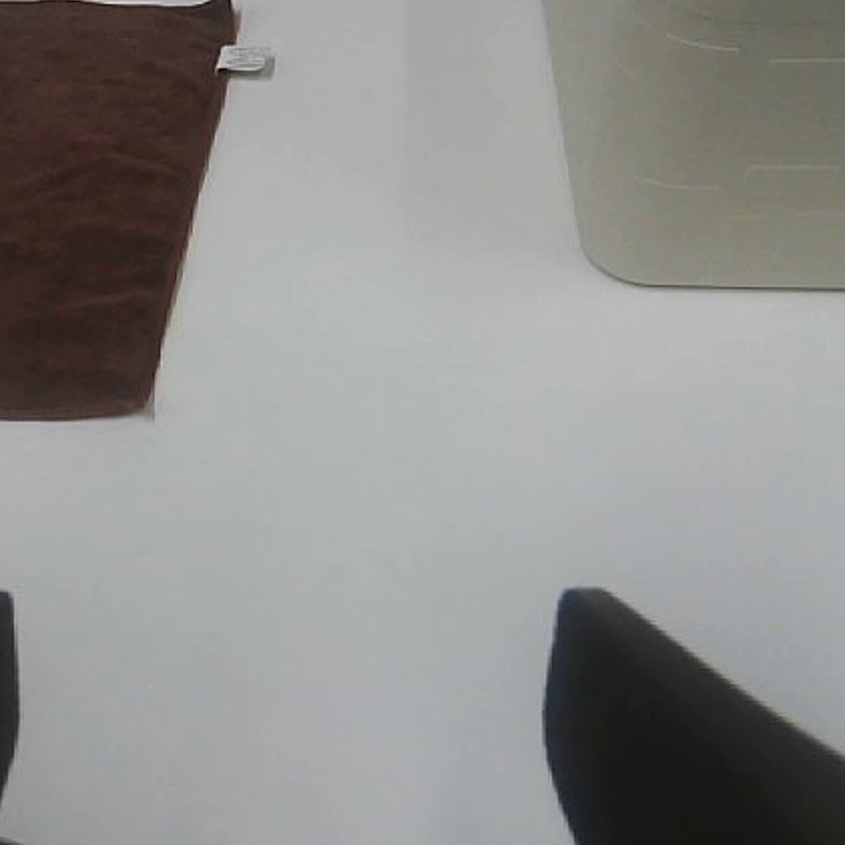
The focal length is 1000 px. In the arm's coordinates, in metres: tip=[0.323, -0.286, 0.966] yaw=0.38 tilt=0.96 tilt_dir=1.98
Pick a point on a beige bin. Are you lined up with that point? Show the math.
Beige bin: pixel (743, 117)
Going straight down, the gripper lands: below the image
Error right in the image: about 0.175 m
Error up in the image: about 0.262 m
Image right, in the arm's axes = (cos(yaw), sin(yaw)) = (cos(0.38), sin(0.38)) = (0.929, 0.371)
Image up, in the arm's axes = (-sin(yaw), cos(yaw)) = (-0.371, 0.929)
Move = error right * image right + error up * image up = 0.175 * (0.929, 0.371) + 0.262 * (-0.371, 0.929) = (0.065, 0.308) m
Goal = tip + move = (0.323, -0.286) + (0.065, 0.308) = (0.388, 0.022) m
Length of the move = sqrt(0.065^2 + 0.308^2) = 0.315 m
Lined up (within 0.02 m)? 0.315 >= 0.02, so no
